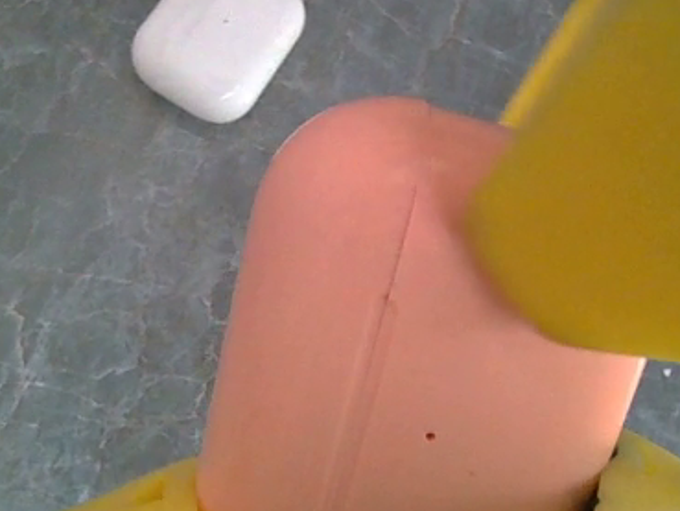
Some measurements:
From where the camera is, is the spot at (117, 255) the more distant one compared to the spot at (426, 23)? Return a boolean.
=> false
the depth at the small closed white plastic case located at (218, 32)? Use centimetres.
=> around 24.0 cm
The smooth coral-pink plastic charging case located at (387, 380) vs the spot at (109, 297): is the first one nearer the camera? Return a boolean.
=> true
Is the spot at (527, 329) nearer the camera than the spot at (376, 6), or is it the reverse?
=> the spot at (527, 329)
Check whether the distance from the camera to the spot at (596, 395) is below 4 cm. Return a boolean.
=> false
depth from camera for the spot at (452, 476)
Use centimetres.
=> around 7.3 cm
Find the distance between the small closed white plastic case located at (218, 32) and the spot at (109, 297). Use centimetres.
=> around 9.4 cm
